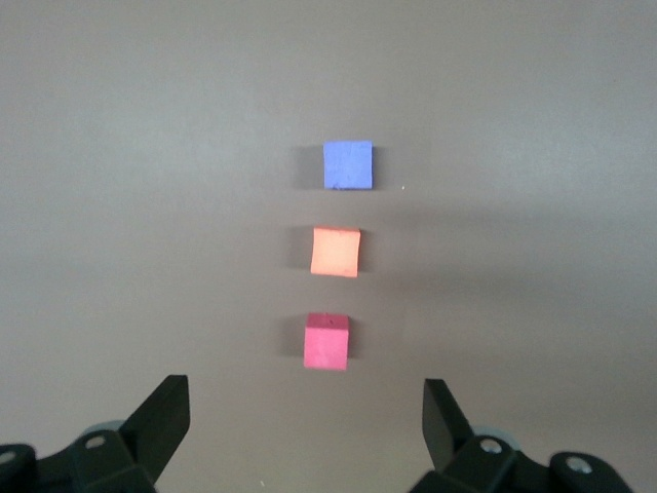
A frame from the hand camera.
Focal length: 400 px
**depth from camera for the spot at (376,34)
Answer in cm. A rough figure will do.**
roughly 53 cm

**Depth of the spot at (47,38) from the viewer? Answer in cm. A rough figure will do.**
roughly 54 cm

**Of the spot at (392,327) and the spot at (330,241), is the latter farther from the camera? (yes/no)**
no

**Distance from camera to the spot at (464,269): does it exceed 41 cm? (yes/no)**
yes

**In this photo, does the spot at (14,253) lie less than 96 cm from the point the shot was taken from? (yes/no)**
yes

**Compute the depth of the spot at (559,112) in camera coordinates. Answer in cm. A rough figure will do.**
roughly 55 cm

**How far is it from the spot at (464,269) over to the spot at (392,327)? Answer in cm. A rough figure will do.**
roughly 14 cm

